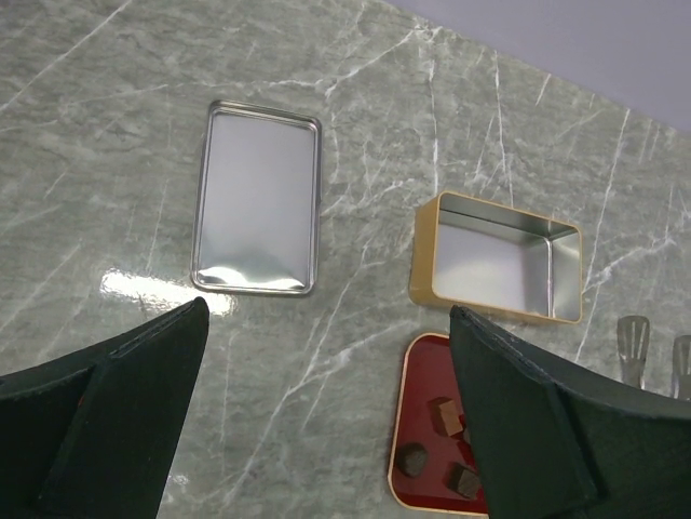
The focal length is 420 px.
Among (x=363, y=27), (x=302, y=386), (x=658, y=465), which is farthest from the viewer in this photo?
(x=363, y=27)

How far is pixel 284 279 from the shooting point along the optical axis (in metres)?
0.421

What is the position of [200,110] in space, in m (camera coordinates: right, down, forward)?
(-0.147, -0.155, 0.429)

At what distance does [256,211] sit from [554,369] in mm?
370

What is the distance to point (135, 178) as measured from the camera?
0.397 metres

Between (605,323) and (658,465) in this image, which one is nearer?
(658,465)

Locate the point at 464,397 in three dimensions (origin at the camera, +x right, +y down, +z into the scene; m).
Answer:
(0.037, 0.041, 0.129)

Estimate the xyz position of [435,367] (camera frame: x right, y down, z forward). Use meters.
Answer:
(0.098, 0.112, 0.451)

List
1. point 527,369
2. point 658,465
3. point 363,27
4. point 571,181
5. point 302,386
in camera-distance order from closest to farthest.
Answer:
point 658,465 → point 527,369 → point 302,386 → point 363,27 → point 571,181

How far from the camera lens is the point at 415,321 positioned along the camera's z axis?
457mm

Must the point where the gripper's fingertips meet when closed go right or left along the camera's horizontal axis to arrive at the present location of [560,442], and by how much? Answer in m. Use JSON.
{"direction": "right", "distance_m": 0.043}

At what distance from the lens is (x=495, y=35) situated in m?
0.560

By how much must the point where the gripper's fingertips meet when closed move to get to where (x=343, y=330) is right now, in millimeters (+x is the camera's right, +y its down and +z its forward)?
(6, 51, 281)

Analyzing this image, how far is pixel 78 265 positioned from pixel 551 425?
0.400 m

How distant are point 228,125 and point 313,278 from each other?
180mm

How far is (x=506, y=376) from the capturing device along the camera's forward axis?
0.315ft

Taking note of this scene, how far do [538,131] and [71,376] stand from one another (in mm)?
615

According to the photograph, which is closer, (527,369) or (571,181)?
(527,369)

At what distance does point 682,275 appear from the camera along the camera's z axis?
0.602 metres

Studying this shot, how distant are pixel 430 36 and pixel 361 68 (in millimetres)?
119

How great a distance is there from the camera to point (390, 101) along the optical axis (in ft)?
1.654

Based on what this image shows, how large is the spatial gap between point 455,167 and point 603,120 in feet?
0.921

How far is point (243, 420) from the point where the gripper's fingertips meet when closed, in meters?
0.281

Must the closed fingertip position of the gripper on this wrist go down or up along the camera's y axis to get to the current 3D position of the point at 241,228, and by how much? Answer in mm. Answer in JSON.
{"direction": "up", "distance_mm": 51}

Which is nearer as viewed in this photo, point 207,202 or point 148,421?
point 148,421

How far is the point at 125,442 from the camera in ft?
0.313

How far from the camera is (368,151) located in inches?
18.92
